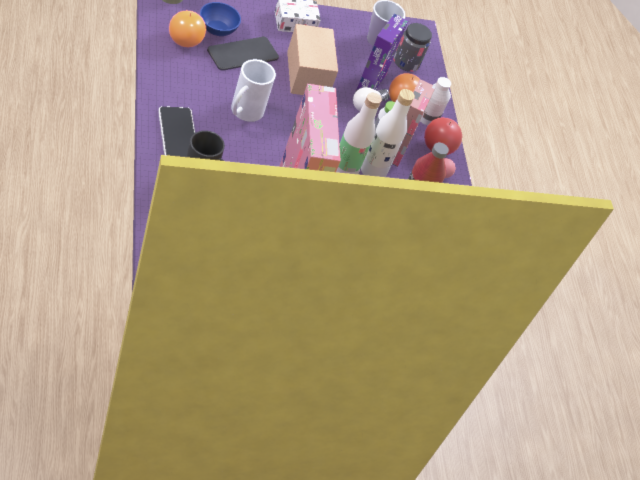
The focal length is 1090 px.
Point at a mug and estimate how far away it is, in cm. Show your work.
Pixel: (253, 90)
Opposite edges: (245, 120), (261, 61)
Size in the image = sqrt((261 - 245)^2 + (120 - 61)^2) = 61 px
Actual size: about 12.9 cm
Depth = focal length * actual size / size in the image = 1090 * 12.9 / 61 = 230.5 cm
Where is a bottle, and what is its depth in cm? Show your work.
Pixel: (358, 136)
Opposite edges: (346, 128), (372, 139)
Size in the image = sqrt((372 - 346)^2 + (139 - 128)^2) = 28 px
Actual size: about 5.6 cm
Depth = focal length * actual size / size in the image = 1090 * 5.6 / 28 = 218.0 cm
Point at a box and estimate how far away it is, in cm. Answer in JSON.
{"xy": [311, 58], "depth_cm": 237.8}
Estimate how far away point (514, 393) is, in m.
3.223
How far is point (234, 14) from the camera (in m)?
2.488
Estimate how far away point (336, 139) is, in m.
1.948
